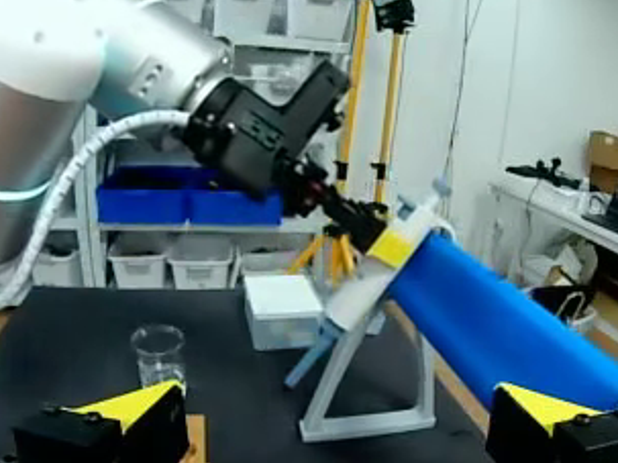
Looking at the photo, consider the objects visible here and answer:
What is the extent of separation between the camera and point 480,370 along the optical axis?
0.234 metres

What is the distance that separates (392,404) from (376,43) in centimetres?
217.6

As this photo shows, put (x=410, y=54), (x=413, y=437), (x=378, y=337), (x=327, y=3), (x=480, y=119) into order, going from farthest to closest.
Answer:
(x=480, y=119) > (x=410, y=54) > (x=327, y=3) > (x=378, y=337) > (x=413, y=437)

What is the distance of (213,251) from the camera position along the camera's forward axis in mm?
2214

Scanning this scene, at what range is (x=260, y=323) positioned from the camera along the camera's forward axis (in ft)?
2.002

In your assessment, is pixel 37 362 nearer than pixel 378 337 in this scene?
Yes

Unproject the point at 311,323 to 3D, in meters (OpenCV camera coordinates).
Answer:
(0.002, 0.136, 0.631)

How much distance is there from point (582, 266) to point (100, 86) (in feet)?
10.202

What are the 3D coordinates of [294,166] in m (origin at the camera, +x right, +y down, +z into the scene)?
(-0.010, -0.045, 0.298)

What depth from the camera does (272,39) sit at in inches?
67.71

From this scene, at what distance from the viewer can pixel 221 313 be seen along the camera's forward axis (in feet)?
2.375

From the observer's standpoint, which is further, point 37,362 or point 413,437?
point 37,362

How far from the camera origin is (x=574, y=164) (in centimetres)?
281.2

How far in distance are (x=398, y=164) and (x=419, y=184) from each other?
19.5 centimetres

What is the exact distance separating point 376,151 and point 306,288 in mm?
1888

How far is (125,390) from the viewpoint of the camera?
50.0 cm

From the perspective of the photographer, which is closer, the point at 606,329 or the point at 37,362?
the point at 37,362

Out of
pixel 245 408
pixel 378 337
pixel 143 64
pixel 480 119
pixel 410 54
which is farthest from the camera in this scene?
pixel 480 119

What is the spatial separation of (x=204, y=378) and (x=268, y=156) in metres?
0.377

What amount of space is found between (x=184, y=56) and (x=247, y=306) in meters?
0.487

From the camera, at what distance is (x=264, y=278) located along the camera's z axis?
0.712 m

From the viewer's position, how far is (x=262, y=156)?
29.0 centimetres

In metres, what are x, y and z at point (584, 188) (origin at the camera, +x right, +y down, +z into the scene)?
(1.340, -0.216, 1.791)
